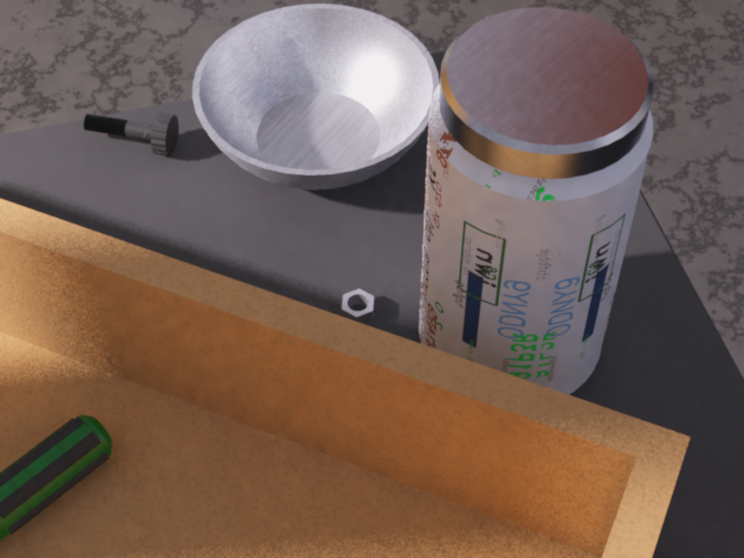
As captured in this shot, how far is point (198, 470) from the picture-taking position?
486mm

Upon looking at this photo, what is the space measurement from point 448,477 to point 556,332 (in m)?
0.065

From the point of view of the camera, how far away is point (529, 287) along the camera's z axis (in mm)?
440

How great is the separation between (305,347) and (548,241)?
0.294 ft

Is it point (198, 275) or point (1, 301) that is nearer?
point (198, 275)

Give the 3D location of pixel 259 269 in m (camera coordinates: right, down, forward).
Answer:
(-0.048, -0.004, 0.550)

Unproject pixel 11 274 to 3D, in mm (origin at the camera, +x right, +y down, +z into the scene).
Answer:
(-136, -2, 485)

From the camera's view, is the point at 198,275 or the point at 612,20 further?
the point at 612,20

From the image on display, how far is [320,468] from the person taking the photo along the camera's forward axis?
487 millimetres

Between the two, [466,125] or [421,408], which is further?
[421,408]

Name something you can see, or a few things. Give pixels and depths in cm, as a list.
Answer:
- nut (356, 299): 53.6 cm
- bolt (153, 132): 57.8 cm

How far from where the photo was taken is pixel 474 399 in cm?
42.0

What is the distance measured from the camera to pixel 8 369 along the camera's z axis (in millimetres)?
515

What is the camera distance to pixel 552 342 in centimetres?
46.7

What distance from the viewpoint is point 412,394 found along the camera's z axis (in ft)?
1.422

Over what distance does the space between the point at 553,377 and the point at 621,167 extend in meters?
0.106

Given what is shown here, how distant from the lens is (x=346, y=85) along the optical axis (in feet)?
2.002

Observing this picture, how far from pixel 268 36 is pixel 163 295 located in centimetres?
19.4
